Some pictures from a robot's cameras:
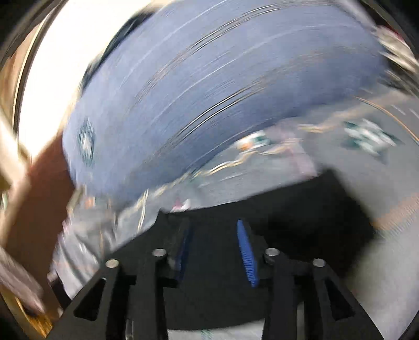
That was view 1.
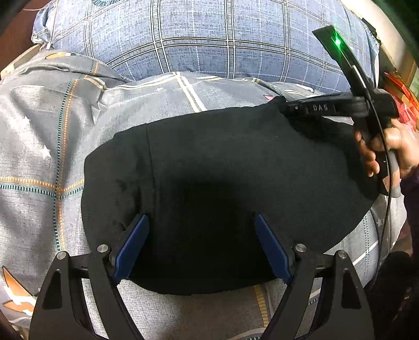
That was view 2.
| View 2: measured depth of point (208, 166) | 13.3 centimeters |
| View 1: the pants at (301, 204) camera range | 14.9 centimeters |
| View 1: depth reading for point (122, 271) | 5.8 centimeters |
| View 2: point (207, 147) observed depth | 14.2 centimeters |
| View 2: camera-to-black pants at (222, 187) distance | 12.6 centimeters |
